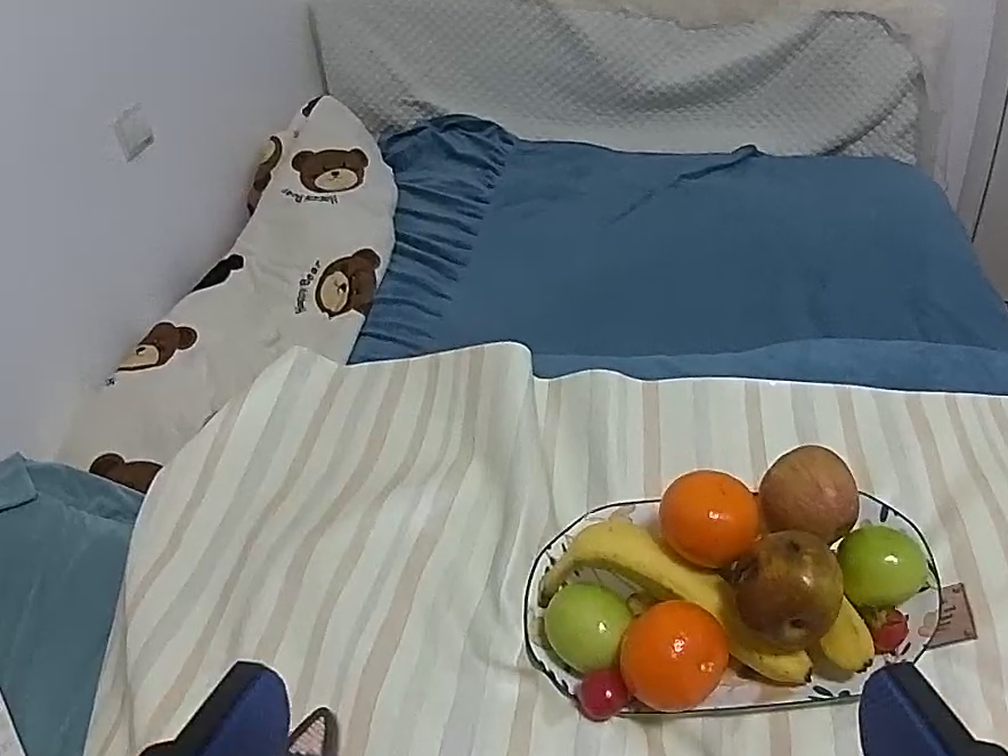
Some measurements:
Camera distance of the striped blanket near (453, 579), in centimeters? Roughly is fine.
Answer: 46
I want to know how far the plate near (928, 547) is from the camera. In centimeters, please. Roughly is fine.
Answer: 44
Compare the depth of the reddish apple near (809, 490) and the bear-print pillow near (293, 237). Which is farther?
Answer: bear-print pillow
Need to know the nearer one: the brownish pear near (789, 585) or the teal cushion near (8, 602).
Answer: brownish pear
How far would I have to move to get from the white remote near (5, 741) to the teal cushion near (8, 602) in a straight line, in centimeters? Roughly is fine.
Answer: 18
